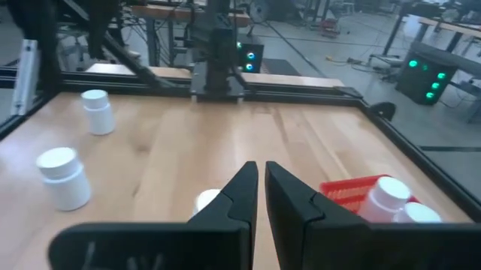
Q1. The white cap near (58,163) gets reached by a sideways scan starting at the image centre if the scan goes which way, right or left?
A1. Left.

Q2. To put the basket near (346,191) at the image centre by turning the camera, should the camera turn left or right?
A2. Right.

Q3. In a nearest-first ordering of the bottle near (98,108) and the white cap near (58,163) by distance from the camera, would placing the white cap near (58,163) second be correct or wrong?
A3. Wrong.

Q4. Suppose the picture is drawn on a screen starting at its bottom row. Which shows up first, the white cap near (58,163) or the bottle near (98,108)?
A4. The white cap.

